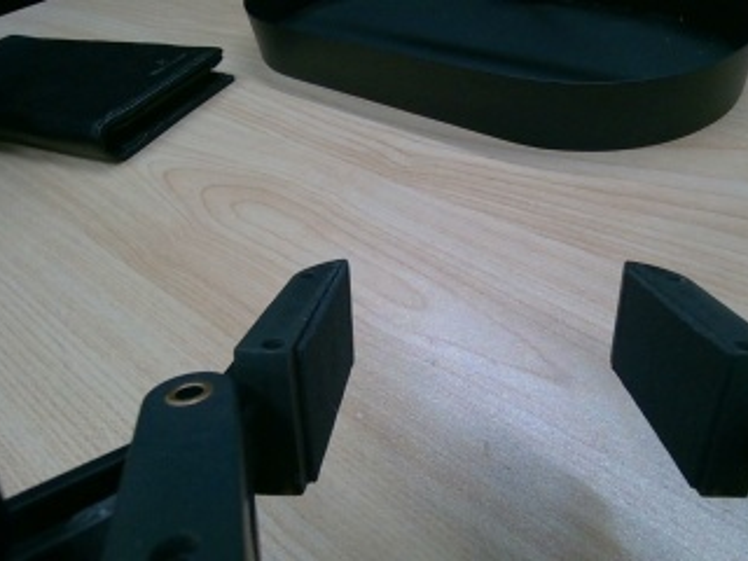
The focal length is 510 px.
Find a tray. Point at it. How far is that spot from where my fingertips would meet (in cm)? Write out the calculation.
Where the fingertips would meet: at (483, 309), depth ≈ 11.2 cm
Tray: at (639, 82), depth ≈ 18.9 cm
Forward = object depth − fingertip depth = 18.9 − 11.2 = 7.7 cm
Right of the fingertips ≈ 6.4 cm
Down from the fingertips ≈ -8.0 cm
Total distance = √(forward² + right² + down²) = √(7.7² + 6.4² + (-8.0)²) = 12.8 cm
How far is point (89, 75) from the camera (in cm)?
27.6
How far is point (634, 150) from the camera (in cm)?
20.9
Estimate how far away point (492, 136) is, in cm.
22.7
